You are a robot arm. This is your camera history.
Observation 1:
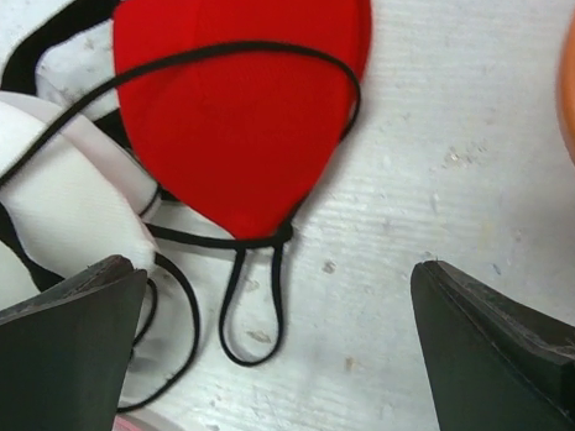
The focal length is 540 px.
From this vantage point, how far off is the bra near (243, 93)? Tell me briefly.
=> The depth is 23.4 cm.
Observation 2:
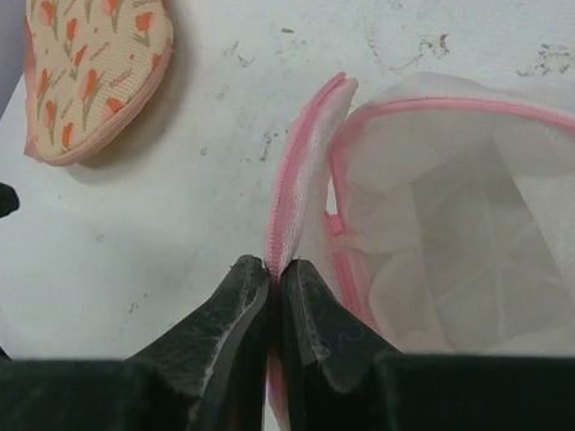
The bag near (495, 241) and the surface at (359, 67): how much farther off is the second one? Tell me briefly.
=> 11.3 cm more distance.
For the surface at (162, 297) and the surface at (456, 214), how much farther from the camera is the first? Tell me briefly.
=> Depth difference is 14.8 cm.
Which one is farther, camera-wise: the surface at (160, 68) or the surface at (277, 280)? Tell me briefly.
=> the surface at (160, 68)
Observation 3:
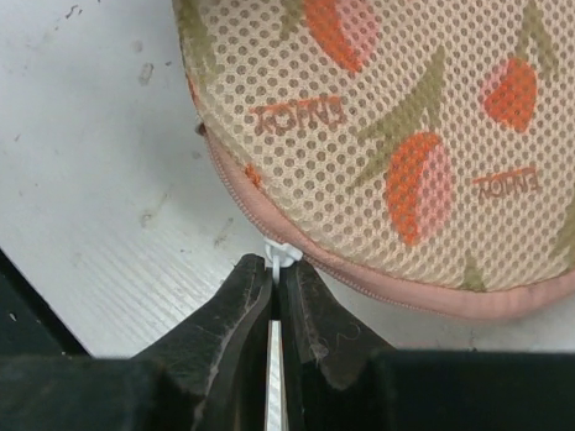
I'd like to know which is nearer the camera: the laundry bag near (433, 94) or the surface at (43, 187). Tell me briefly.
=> The closer one is the laundry bag near (433, 94).
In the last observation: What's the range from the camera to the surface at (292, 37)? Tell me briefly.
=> It's about 13.3 cm away.
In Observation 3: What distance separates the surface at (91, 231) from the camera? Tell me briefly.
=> Roughly 24.5 cm.
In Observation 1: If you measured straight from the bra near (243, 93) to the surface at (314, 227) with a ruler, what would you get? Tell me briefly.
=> About 6.9 cm.
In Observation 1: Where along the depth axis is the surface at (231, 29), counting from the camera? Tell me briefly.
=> Around 23.4 cm.
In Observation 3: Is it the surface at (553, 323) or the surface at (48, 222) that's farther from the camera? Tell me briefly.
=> The farther one is the surface at (48, 222).
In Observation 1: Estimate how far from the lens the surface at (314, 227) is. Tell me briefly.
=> I'd estimate 24.8 cm.
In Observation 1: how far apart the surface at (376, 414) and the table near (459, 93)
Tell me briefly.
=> Best guess: 14.6 cm.
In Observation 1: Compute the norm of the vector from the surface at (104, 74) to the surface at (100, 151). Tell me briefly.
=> About 7.0 cm apart.
